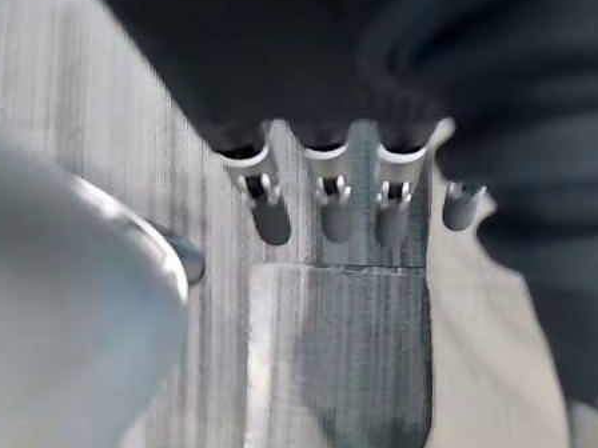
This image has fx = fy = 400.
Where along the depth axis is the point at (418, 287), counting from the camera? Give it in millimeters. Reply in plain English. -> The distance between the lens and the point at (418, 287) is 488 mm.
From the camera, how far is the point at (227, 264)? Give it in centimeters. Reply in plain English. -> The estimated depth of the point at (227, 264) from the camera is 45.5 cm.
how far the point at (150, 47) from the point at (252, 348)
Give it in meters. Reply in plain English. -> Going straight from the point at (150, 47) to the point at (252, 348) covers 0.412 m.
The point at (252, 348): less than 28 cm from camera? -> nope
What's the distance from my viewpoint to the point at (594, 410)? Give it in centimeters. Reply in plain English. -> The depth of the point at (594, 410) is 5.5 cm.
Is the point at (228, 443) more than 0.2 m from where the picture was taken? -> yep
